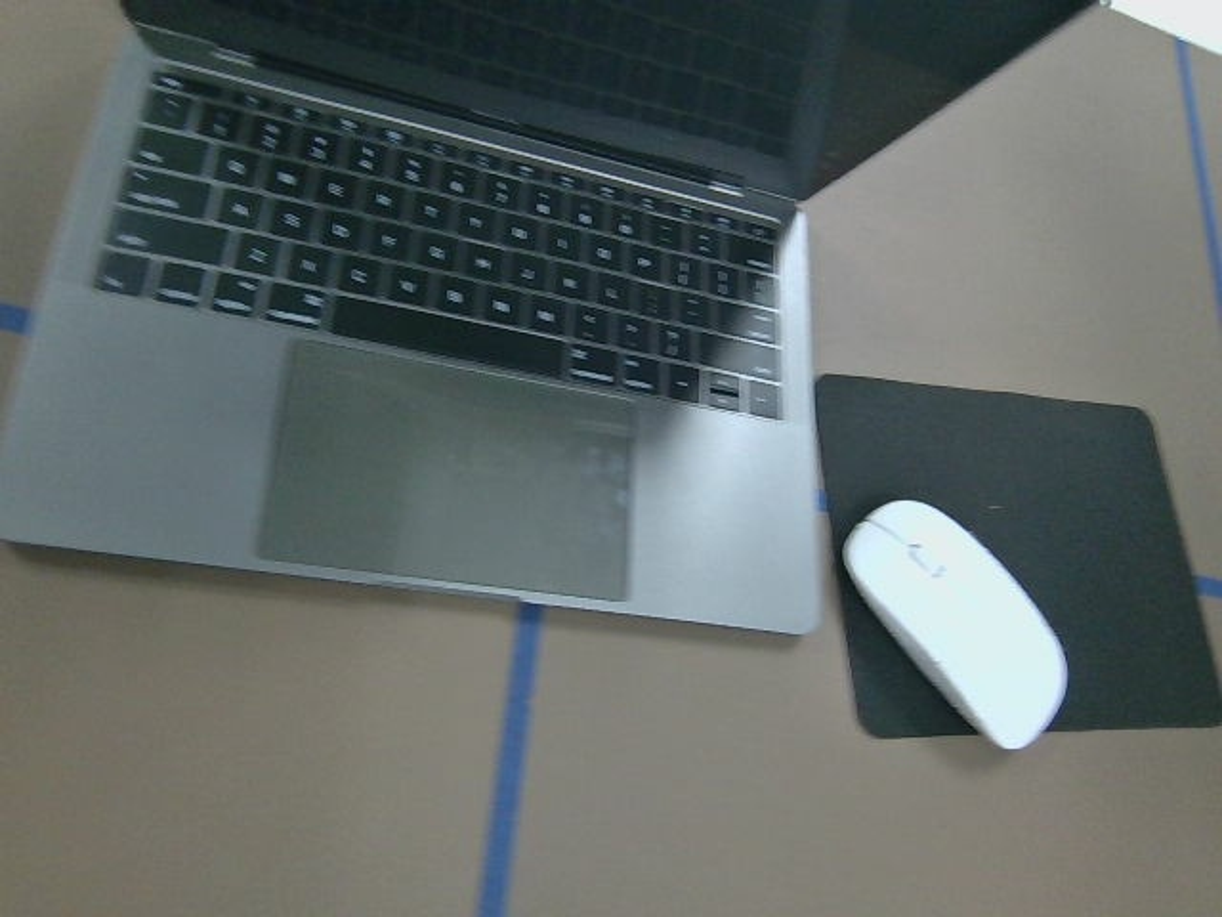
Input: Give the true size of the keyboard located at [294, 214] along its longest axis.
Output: 275 mm
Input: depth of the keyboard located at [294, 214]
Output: 351 mm
